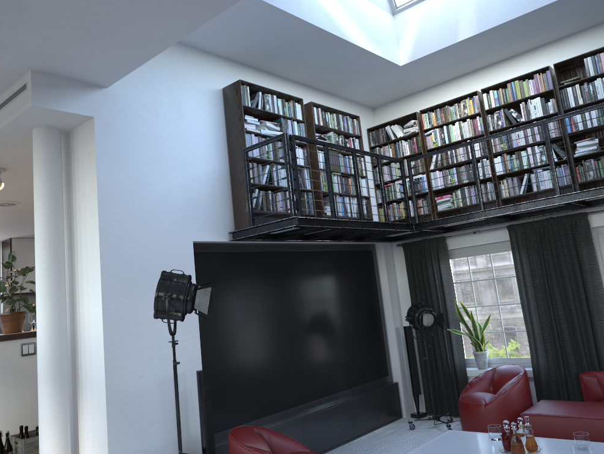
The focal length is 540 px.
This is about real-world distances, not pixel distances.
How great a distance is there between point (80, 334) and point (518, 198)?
5.25 meters

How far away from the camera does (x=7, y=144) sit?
517 cm

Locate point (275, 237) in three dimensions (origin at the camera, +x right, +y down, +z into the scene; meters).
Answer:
(-0.29, 0.12, 6.09)

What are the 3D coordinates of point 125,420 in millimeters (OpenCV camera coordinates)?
(-1456, 1590, 4498)

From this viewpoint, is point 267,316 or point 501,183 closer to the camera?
point 267,316

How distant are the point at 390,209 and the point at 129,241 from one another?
410cm

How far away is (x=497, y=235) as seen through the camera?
6972 mm

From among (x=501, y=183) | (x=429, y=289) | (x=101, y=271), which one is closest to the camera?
(x=101, y=271)

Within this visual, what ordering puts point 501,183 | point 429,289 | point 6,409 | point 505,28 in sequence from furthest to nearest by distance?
point 429,289, point 501,183, point 505,28, point 6,409

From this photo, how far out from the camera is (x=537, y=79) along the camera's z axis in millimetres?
6404

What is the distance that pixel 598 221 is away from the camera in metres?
6.19

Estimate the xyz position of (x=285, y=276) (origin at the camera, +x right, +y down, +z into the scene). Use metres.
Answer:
(-0.19, 0.58, 6.37)

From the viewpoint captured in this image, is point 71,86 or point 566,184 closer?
point 71,86

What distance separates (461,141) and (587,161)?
1584mm

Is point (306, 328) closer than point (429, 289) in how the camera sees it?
Yes

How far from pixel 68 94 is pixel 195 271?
6.63ft

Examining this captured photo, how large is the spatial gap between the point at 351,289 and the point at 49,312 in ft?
12.7

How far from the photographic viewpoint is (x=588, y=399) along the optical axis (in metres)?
5.88

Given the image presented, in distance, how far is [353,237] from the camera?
6.71 meters

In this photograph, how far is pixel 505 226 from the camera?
6.90 metres

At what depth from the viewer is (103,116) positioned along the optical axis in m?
4.79

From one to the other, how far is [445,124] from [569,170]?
1724 mm

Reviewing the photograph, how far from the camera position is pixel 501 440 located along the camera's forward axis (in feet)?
16.9
